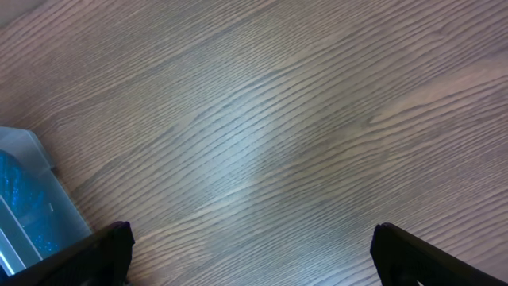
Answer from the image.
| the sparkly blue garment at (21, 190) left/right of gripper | left |
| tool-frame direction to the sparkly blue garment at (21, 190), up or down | down |
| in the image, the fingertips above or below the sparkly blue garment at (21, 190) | below |
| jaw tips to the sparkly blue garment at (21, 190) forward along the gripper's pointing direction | 19 cm |
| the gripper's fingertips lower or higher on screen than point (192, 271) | higher |
